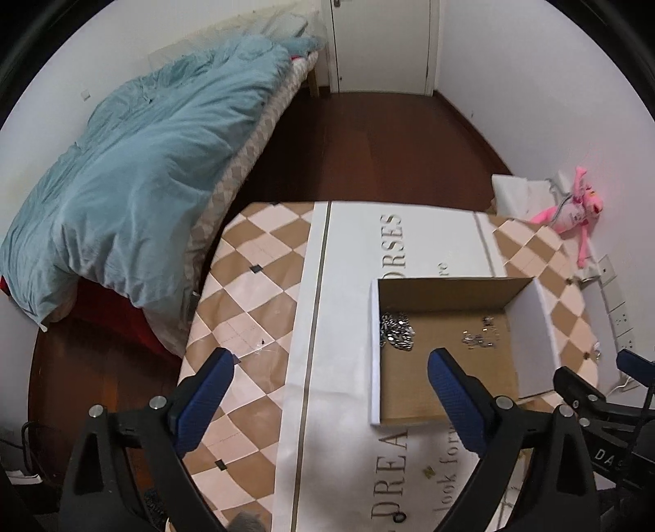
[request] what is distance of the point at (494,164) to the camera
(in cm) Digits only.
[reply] 108.1
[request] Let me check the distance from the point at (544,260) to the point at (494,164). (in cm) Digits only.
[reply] 117.7
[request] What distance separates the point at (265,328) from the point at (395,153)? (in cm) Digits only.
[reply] 122.1
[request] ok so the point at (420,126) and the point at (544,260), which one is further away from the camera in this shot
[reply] point at (420,126)
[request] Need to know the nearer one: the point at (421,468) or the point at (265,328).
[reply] point at (421,468)
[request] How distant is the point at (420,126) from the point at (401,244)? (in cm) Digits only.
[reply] 148.9
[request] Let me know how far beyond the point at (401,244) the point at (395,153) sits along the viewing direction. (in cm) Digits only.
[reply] 85.7
